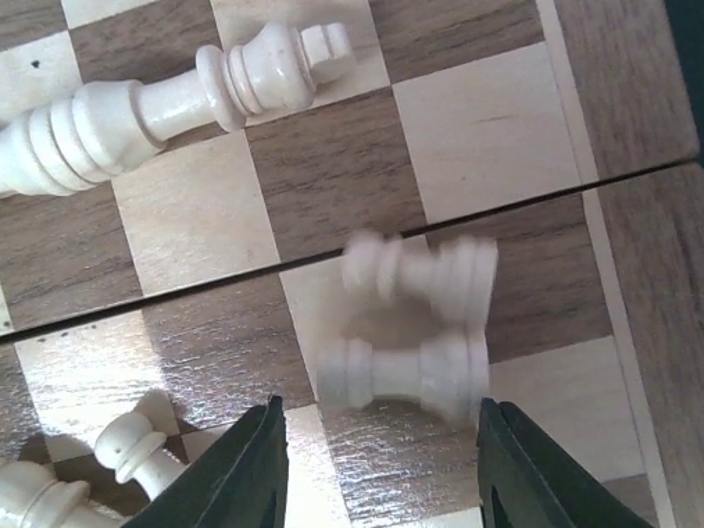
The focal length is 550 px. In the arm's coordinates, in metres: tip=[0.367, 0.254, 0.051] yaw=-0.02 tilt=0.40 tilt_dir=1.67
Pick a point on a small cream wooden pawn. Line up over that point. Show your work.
Small cream wooden pawn: at (442, 375)
Going straight down, the gripper lands at: (385, 402)
Offset right in the image ≈ 0.011 m
Offset up in the image ≈ 0.007 m
Image right, in the arm's axes = (cos(yaw), sin(yaw)) = (cos(-0.02), sin(-0.02)) = (1.000, -0.020)
Image up, in the arm's axes = (-sin(yaw), cos(yaw)) = (0.020, 1.000)
Move = offset right × image right + offset up × image up = 0.011 × (1.000, -0.020) + 0.007 × (0.020, 1.000) = (0.011, 0.007) m
New position = tip + move = (0.367, 0.254) + (0.011, 0.007) = (0.378, 0.261) m
Distance to move = √(0.011² + 0.007²) = 0.013 m
Lined up before the move (within 0.02 m)? 0.013 < 0.02, so yes
